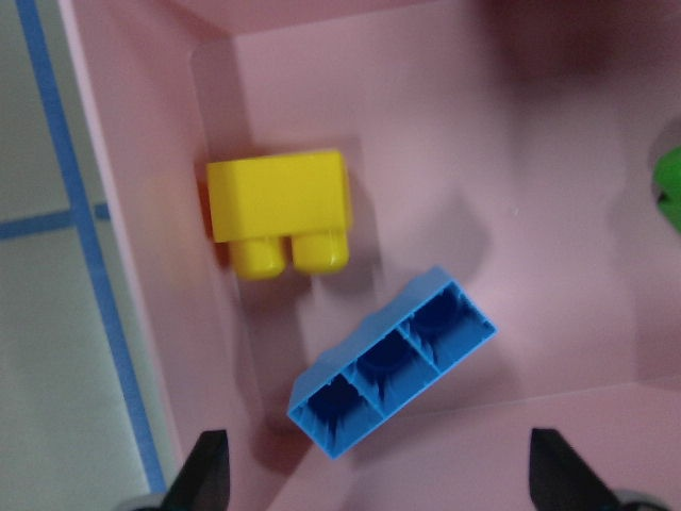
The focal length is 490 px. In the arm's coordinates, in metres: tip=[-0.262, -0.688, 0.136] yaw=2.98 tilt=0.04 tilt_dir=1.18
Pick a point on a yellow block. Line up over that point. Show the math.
Yellow block: at (268, 199)
Spot straight below the gripper: (367, 328)
Error right in the image ≈ -0.050 m
Error up in the image ≈ 0.074 m
Image right, in the arm's axes = (cos(yaw), sin(yaw)) = (cos(2.98), sin(2.98)) = (-0.987, 0.161)
Image up, in the arm's axes = (-sin(yaw), cos(yaw)) = (-0.161, -0.987)
Move = error right × image right + error up × image up = -0.050 × (-0.987, 0.161) + 0.074 × (-0.161, -0.987) = (0.037, -0.081) m
Goal = tip + move = (-0.262, -0.688) + (0.037, -0.081) = (-0.225, -0.769) m
Length of the move = √(0.037² + (-0.081)²) = 0.089 m
Lined up before the move (within 0.02 m)? 0.089 ≥ 0.02, so no
